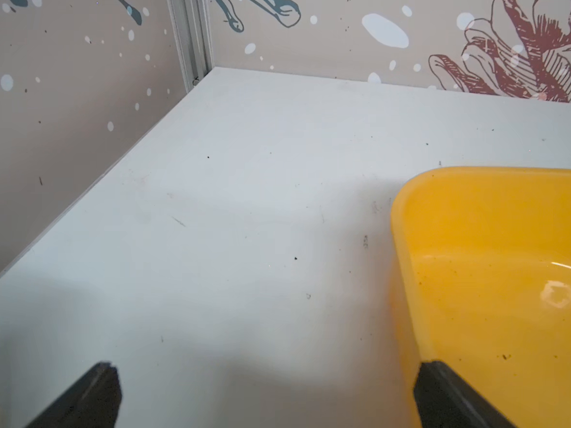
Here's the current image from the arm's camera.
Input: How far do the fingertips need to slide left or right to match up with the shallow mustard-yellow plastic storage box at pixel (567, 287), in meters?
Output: right: 0.182 meters
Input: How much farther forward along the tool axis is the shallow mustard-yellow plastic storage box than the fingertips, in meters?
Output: about 0.090 meters
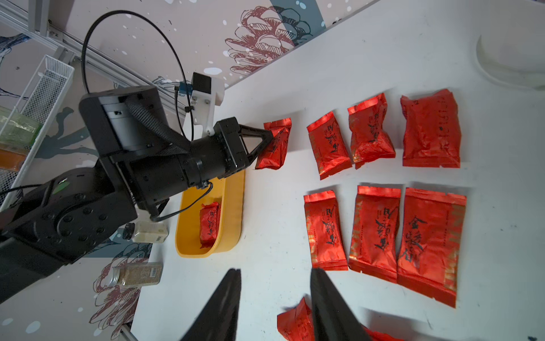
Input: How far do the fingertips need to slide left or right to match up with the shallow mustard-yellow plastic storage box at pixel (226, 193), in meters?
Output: left: 0.095 meters
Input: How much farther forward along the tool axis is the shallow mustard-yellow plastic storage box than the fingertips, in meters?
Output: about 0.254 meters
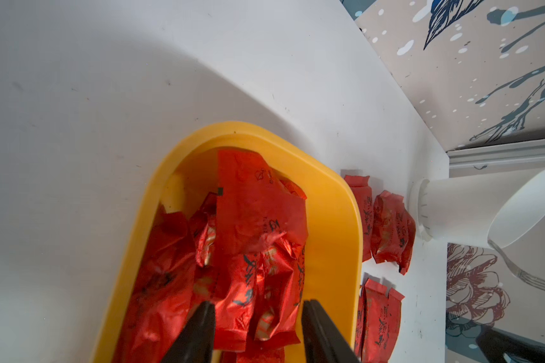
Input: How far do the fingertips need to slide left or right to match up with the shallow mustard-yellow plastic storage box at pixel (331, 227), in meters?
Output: right: 0.060 meters
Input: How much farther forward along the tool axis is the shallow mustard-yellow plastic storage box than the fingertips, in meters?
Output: about 0.088 meters
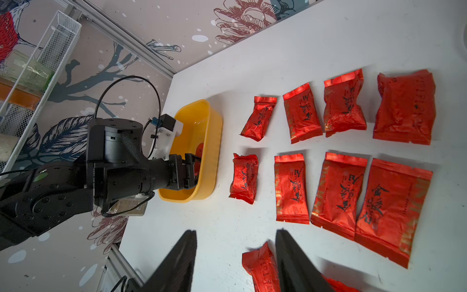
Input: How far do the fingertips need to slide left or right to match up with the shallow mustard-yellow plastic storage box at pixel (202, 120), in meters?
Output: left: 0.102 meters
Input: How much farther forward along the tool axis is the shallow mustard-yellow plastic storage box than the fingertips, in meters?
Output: about 0.421 meters
